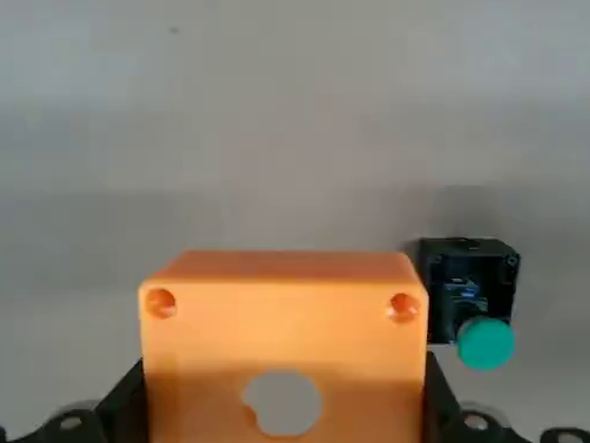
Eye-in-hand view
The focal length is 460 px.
Could you check if the spot at (588, 51) is closer to the camera than 10cm? (yes/no) -> no
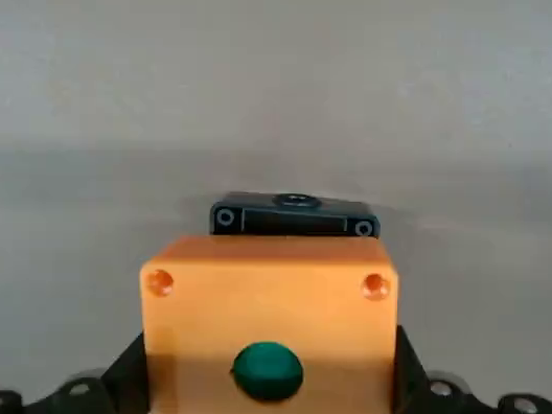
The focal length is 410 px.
Could you check if the flat black block @ (296, 215) is closer to the camera than 6.8cm? (yes/no) -> no
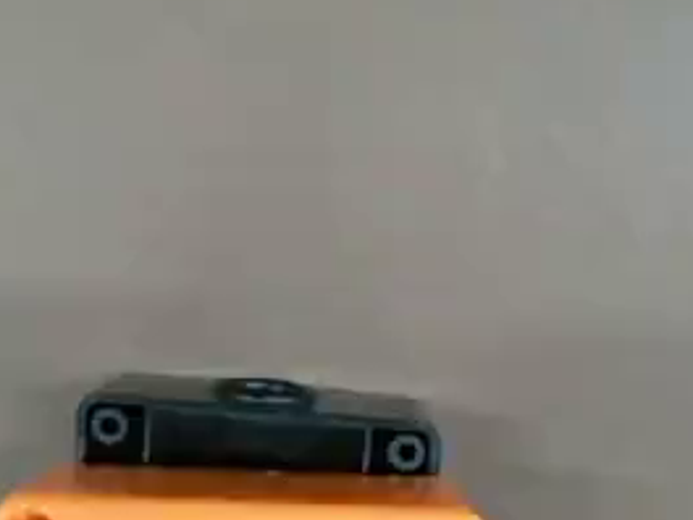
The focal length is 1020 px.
Could you check if the spot at (185, 497) is closer to the camera than 30cm? (yes/no) -> yes
